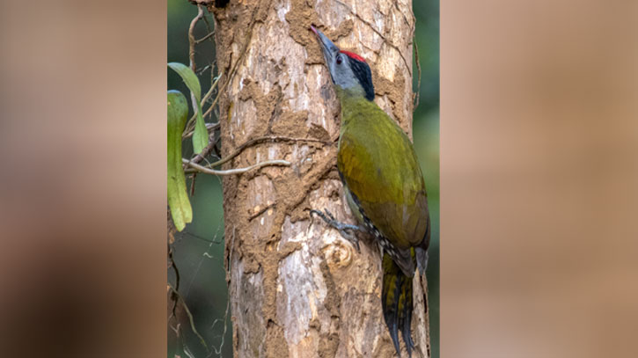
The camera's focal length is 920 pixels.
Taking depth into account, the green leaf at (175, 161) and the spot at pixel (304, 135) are 11 centimeters apart.
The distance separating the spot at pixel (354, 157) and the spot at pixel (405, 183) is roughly 5 centimeters.
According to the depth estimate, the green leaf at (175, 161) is 80 centimeters from the camera.
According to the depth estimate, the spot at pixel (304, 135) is 79 centimeters from the camera.
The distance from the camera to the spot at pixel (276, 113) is 79 centimeters.
